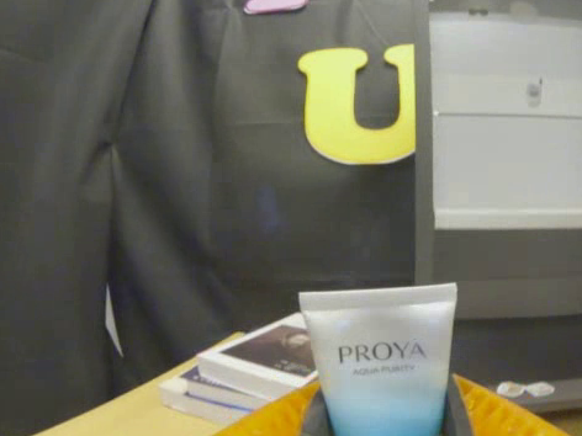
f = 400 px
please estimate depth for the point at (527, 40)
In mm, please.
535mm

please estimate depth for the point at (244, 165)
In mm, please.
948mm

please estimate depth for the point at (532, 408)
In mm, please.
283mm

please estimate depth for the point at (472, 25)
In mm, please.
571mm

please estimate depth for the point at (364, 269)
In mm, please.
860mm

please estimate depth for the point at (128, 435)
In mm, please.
457mm

